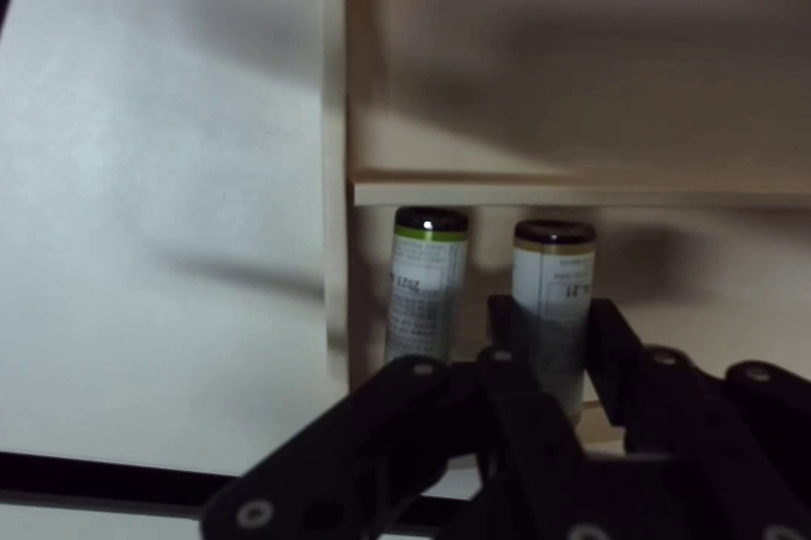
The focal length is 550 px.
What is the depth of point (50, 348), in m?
0.170
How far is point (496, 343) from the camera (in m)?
0.140
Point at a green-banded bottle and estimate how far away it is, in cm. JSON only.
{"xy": [425, 294], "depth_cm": 16.3}
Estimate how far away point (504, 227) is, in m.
0.192
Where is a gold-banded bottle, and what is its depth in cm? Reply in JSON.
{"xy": [555, 300], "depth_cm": 15.1}
